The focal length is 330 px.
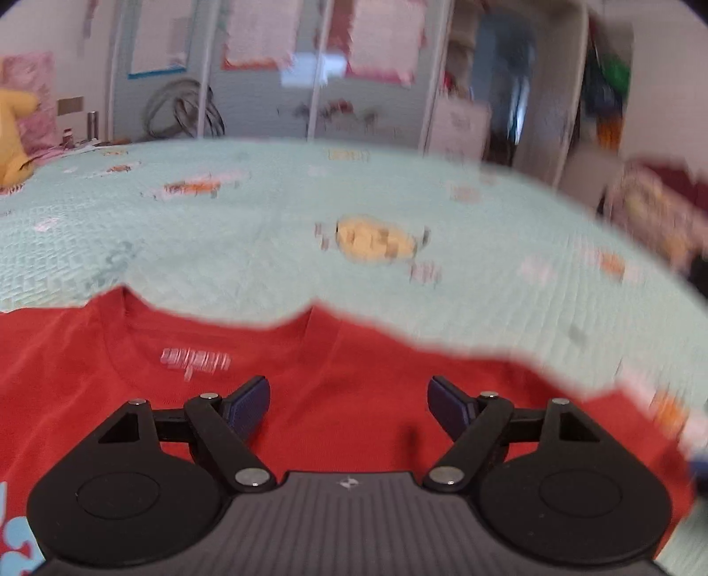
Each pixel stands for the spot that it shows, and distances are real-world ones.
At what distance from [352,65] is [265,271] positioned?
1838mm

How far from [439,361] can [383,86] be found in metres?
1.93

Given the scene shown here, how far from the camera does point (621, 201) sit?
40.47 inches

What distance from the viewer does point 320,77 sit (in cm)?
157.4

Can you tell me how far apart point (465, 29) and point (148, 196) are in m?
2.50

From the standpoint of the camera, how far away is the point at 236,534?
44 millimetres

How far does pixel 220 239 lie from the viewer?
1.045 ft

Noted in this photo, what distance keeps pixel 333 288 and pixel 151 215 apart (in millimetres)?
278

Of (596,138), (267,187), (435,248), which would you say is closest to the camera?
(435,248)

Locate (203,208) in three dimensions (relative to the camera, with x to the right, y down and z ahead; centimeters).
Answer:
(-19.0, -12.1, 39.1)

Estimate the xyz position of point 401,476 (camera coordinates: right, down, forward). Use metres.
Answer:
(0.011, 0.036, 0.061)

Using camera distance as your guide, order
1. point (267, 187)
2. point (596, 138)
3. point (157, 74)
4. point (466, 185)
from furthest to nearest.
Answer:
point (596, 138) > point (157, 74) > point (466, 185) > point (267, 187)

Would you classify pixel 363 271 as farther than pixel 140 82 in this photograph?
No

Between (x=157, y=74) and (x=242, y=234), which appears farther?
(x=157, y=74)

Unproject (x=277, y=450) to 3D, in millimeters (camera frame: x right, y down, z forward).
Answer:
(-33, 71, 142)

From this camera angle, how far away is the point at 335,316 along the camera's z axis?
221mm

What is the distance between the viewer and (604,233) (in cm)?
66.0

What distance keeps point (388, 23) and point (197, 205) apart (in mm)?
1836

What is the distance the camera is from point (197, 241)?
312 mm

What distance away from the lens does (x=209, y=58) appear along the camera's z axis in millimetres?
1414

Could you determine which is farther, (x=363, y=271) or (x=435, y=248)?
(x=435, y=248)

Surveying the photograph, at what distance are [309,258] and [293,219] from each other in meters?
0.10

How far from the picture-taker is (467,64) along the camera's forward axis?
1.87m
